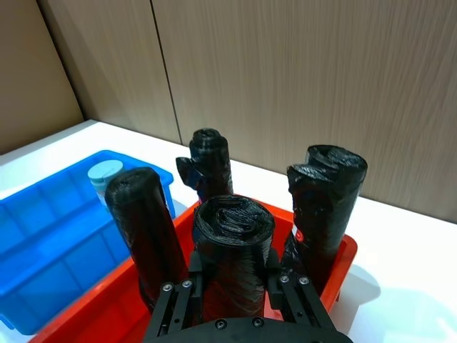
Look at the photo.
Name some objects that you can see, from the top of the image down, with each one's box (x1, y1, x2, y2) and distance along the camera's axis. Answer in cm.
- blue plastic bin: [0, 151, 175, 334]; 40.4 cm
- red plastic bin: [31, 204, 357, 343]; 26.0 cm

